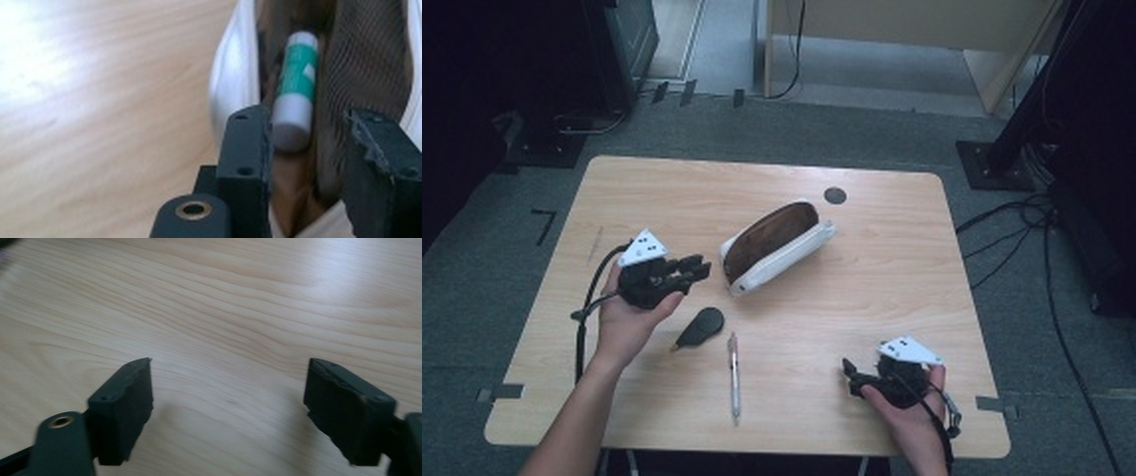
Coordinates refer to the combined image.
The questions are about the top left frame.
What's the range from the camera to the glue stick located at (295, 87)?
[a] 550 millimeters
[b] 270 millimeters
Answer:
[b] 270 millimeters
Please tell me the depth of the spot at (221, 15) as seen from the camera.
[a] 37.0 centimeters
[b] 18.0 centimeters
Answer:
[a] 37.0 centimeters
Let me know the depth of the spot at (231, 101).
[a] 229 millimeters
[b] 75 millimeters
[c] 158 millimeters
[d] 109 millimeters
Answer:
[c] 158 millimeters
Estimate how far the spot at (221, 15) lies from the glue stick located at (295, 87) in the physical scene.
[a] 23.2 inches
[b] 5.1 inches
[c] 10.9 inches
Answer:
[b] 5.1 inches
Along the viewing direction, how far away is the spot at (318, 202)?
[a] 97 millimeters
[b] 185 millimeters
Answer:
[b] 185 millimeters
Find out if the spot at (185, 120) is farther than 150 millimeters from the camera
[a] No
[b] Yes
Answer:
[b] Yes
